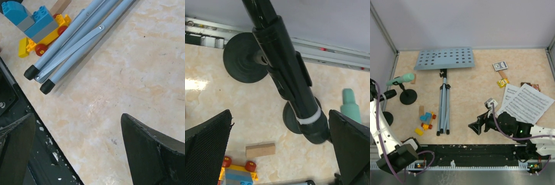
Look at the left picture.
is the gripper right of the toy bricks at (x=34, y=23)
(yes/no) yes
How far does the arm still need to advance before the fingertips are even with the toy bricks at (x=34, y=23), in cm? 23.7
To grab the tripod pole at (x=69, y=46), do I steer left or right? left
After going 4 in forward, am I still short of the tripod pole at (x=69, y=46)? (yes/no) yes
